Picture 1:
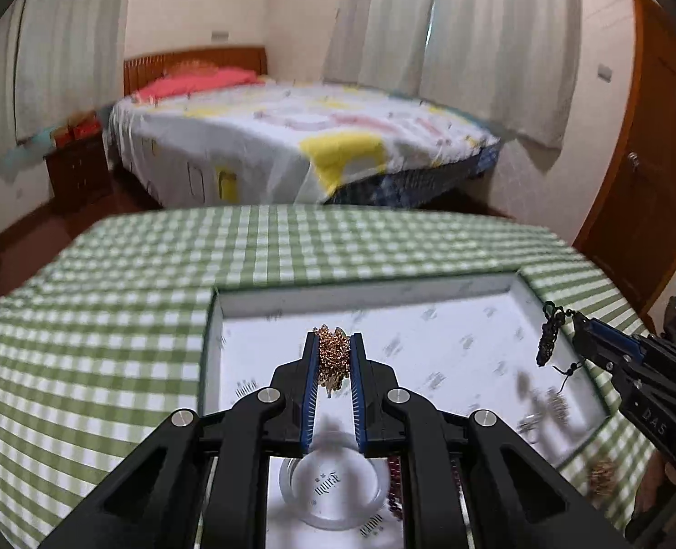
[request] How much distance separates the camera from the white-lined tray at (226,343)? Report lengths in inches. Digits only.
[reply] 8.5
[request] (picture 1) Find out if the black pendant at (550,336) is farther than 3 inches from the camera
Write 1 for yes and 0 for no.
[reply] 1
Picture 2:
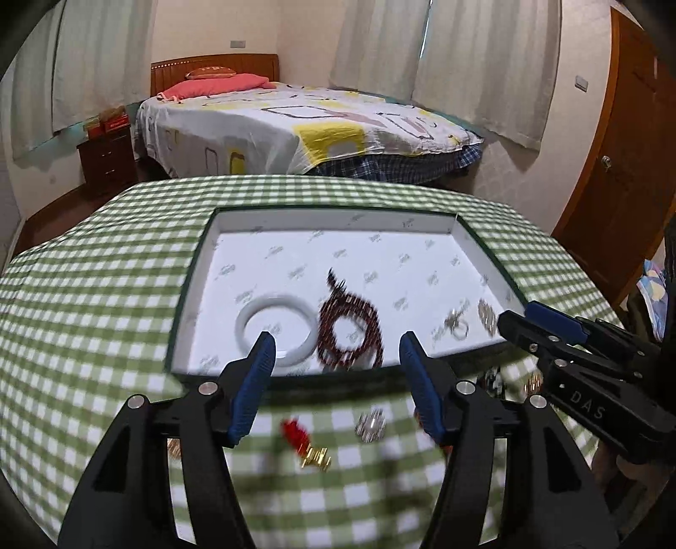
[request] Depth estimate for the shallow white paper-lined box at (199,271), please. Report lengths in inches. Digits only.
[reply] 8.7
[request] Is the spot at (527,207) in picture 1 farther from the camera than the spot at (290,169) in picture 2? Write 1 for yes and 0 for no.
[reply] 1
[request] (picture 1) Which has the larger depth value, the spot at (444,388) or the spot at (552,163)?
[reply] spot at (552,163)
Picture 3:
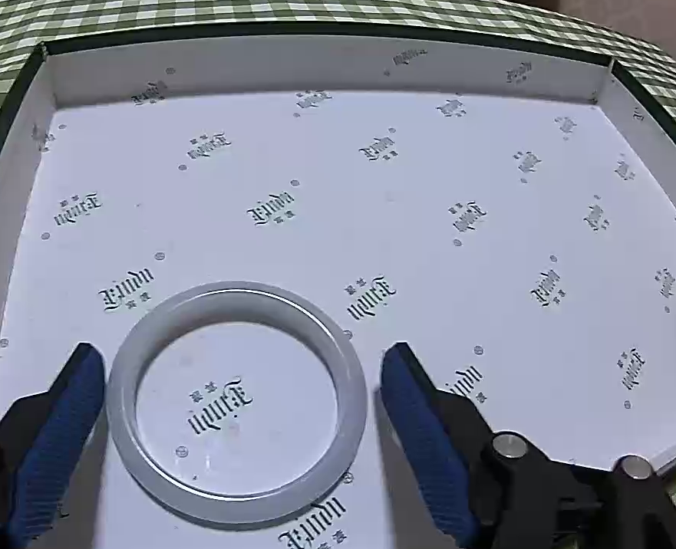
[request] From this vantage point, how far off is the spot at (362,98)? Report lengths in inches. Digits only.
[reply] 8.6
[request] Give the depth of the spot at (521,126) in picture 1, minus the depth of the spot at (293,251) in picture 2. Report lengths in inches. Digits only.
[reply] 33.9
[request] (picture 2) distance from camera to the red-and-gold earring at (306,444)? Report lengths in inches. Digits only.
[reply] 5.5
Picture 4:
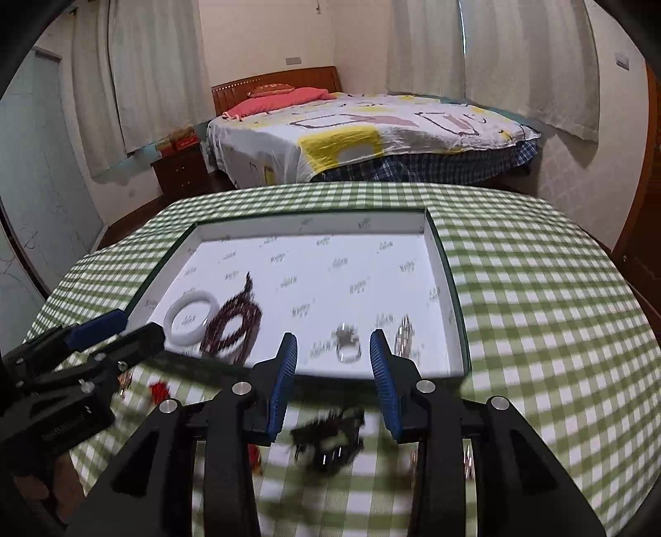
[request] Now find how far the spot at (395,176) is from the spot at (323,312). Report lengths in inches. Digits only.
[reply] 20.2
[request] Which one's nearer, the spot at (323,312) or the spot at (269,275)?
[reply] spot at (323,312)
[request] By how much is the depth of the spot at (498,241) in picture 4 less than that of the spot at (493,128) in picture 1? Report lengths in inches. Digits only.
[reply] 39.4
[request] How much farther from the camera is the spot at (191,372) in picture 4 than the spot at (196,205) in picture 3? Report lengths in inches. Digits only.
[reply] 1.1
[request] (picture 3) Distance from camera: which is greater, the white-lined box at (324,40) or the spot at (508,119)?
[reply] spot at (508,119)
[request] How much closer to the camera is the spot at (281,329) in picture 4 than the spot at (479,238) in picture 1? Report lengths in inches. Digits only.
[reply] 8.1
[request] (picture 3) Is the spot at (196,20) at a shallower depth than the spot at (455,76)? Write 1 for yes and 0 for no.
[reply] 0
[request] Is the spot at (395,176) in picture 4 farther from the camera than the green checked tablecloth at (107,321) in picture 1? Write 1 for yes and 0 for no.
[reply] 1
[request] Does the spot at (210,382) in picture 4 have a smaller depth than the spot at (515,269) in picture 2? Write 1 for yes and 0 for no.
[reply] 1
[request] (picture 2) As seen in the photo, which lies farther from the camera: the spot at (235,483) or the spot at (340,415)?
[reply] spot at (340,415)
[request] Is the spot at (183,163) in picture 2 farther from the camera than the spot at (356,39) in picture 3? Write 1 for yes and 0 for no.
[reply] 1
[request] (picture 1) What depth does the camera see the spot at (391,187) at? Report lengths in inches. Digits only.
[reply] 23.9
